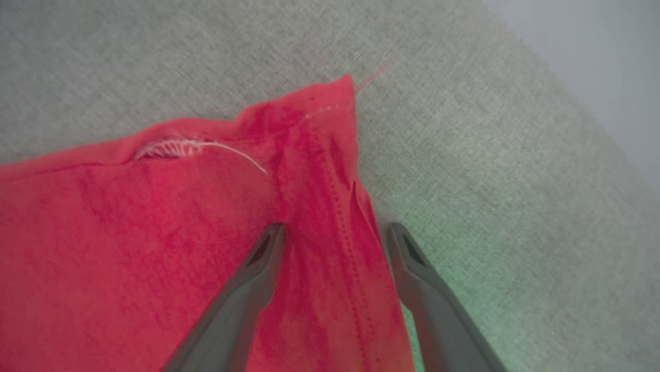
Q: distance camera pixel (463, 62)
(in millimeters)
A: Depth: 116mm.
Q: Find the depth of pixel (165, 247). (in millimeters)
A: The camera is 111mm from pixel (165, 247).
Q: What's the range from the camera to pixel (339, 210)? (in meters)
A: Close to 0.100m.
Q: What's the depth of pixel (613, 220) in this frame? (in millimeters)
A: I'd estimate 118mm.
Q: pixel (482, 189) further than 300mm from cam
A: No.
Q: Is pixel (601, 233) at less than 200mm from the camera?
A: Yes.
